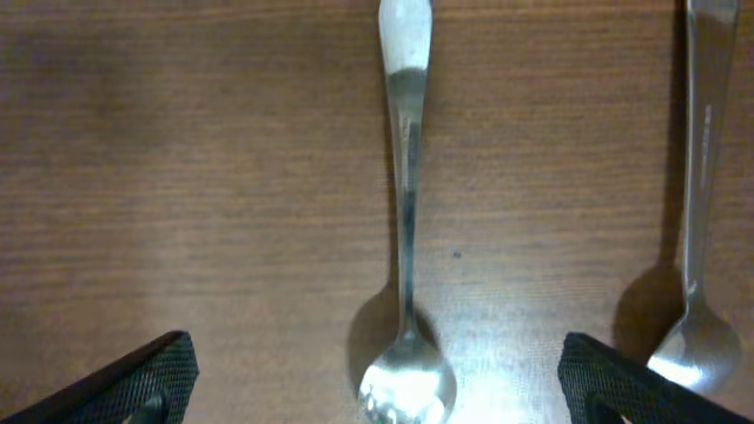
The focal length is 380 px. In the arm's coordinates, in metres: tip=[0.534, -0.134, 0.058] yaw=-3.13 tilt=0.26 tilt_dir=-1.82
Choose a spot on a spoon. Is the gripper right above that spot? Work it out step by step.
Spoon: pixel (695, 358)
Going straight down, the gripper lands at: (363, 268)
Gap right in the image ~ 0.140 m
Gap up in the image ~ -0.039 m
Image right, in the arm's axes = (cos(yaw), sin(yaw)) = (cos(-3.13), sin(-3.13)) = (-1.000, -0.012)
Image up, in the arm's axes = (-sin(yaw), cos(yaw)) = (0.012, -1.000)
Move = gap right * image right + gap up * image up = 0.140 * (-1.000, -0.012) + (-0.039) * (0.012, -1.000) = (-0.140, 0.037) m
Goal = tip + move = (0.534, -0.134) + (-0.140, 0.037) = (0.394, -0.097) m
Distance to move = sqrt((-0.140)**2 + 0.037**2) = 0.145 m
Lined up (within 0.02 m)? 0.145 >= 0.02, so no
